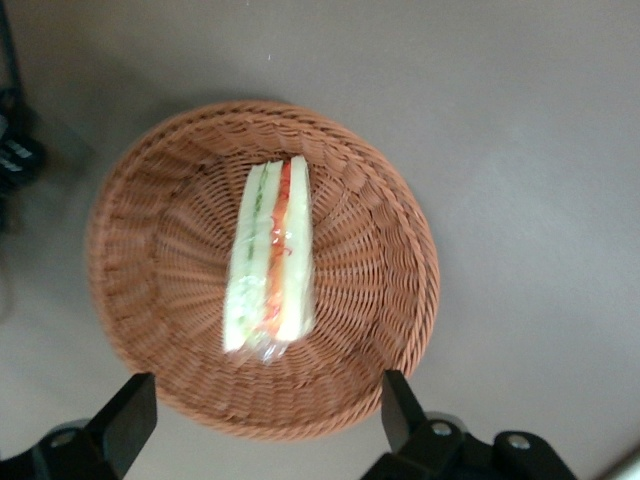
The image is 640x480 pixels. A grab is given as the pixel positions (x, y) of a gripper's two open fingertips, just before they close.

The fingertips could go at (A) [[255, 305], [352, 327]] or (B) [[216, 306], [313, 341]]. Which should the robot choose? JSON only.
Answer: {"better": "B", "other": "finger_hits_object"}

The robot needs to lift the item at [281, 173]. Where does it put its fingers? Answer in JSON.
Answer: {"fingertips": [[218, 291], [316, 311]]}

